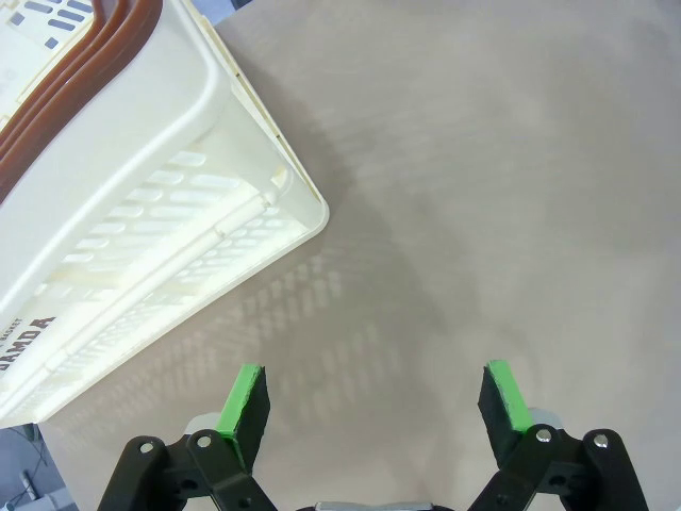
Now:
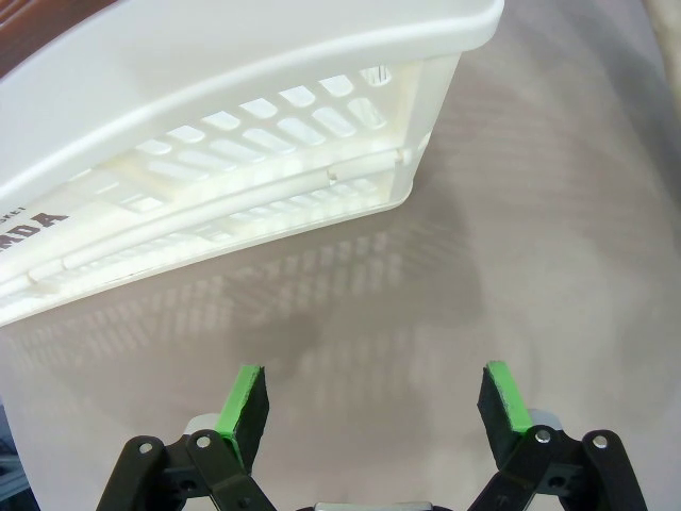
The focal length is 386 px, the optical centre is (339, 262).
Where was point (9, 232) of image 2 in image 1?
[19, 339]
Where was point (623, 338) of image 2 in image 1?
[585, 280]
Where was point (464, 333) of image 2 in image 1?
[414, 323]
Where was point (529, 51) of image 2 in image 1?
[412, 41]
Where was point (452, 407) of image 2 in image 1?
[424, 392]
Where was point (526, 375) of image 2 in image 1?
[488, 345]
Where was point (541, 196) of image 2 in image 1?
[454, 174]
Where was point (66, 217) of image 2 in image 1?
[54, 318]
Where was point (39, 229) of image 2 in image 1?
[39, 331]
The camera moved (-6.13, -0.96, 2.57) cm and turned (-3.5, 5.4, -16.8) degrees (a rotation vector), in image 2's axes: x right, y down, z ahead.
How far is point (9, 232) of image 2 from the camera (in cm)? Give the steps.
Same point in image 1: (19, 339)
Lens distortion: too large to triangulate
Estimated depth ~ 11.1 cm
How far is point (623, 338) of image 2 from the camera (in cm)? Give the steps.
Same point in image 1: (585, 280)
Lens distortion: too large to triangulate
Estimated depth ~ 21.3 cm
